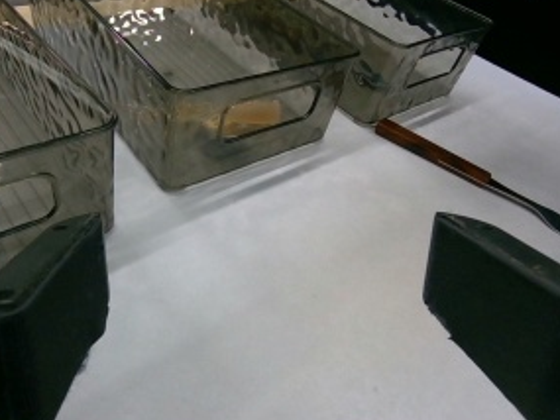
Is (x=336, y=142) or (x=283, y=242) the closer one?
(x=283, y=242)

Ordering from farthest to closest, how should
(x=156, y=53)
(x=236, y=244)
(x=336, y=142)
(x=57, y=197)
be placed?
1. (x=156, y=53)
2. (x=336, y=142)
3. (x=236, y=244)
4. (x=57, y=197)

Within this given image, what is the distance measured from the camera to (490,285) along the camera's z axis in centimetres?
8.3

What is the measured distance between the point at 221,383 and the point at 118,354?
0.163 ft

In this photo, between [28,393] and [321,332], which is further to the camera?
[321,332]

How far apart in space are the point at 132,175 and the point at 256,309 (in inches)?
4.82

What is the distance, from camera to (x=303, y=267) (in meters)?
0.256

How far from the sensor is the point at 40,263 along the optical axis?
0.231 ft

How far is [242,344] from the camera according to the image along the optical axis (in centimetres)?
21.3

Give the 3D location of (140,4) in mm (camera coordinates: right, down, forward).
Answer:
(-149, -219, 437)

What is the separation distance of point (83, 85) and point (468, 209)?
281 millimetres

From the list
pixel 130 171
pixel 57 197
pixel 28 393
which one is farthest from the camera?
pixel 130 171

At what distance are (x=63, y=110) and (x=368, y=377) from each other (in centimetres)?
22.1

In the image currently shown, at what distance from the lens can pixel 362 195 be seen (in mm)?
318

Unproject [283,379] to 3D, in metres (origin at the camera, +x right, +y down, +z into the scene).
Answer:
(0.001, 0.081, 0.206)

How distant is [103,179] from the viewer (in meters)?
0.206

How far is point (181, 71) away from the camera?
376mm

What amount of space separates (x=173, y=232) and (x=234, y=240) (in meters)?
0.037

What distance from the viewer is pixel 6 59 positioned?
11.28 inches

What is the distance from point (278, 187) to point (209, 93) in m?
0.093

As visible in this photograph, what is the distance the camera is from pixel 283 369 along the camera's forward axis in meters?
0.209

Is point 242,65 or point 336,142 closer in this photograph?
point 336,142

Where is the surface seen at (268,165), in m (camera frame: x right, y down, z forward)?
(-0.009, -0.033, 0.316)
